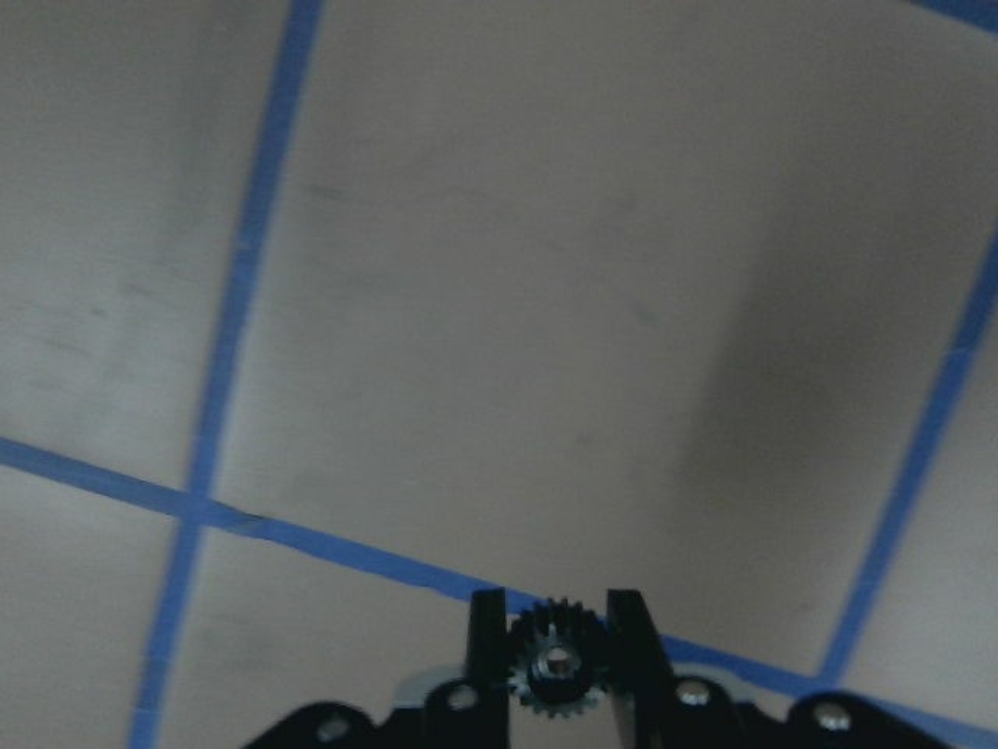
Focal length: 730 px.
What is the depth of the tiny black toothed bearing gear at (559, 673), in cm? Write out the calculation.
Actual span: about 2.2 cm
Opposite edges: (559, 603), (559, 713)
Span in pixels = 713 - 603 = 110 px
Distance from the camera = focal length * actual span / span in pixels = 730 * 2.2 / 110 = 14.6 cm
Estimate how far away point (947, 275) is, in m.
0.246
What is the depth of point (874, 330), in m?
0.249
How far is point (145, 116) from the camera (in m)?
0.235
